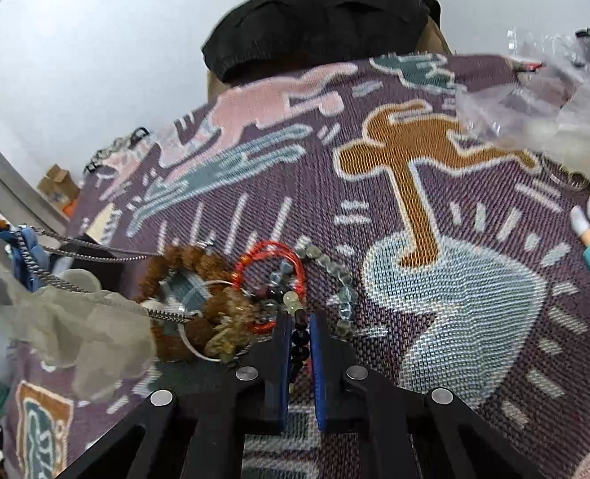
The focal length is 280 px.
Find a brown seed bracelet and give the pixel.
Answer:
[185, 261]

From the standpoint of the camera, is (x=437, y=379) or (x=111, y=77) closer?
(x=437, y=379)

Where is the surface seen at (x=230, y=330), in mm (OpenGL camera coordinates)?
(-38, -53, -154)

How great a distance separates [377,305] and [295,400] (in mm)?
68

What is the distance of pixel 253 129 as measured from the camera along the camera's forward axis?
32.1cm

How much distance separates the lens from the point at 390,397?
0.07m

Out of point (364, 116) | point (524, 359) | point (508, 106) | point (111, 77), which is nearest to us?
point (524, 359)

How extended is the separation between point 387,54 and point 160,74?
5.048ft

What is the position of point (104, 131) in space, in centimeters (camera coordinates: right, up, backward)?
(-140.4, 81.2, -157.5)

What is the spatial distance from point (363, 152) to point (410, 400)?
7.84 inches

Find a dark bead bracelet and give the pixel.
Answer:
[299,340]

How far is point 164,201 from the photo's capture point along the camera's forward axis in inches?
11.66

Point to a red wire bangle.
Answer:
[266,255]

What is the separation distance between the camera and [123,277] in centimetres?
24.4

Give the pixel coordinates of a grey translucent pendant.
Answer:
[70,334]

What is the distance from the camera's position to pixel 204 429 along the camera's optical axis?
0.05 metres

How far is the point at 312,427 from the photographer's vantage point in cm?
11.7

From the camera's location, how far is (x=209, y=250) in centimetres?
21.9

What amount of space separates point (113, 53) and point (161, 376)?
1.89 metres

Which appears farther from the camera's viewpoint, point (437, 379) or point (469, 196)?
point (469, 196)

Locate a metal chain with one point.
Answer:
(70,255)

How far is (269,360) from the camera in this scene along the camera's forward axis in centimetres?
8.6
